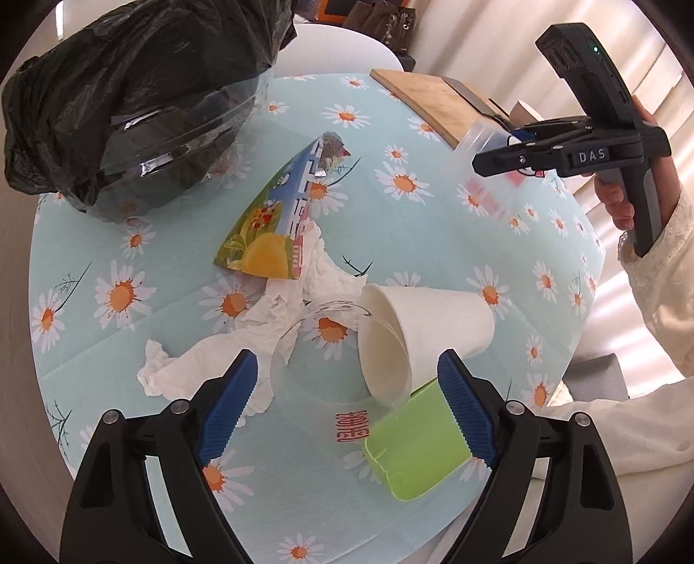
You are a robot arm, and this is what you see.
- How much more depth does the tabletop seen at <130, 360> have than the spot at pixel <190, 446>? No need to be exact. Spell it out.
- Nine centimetres.
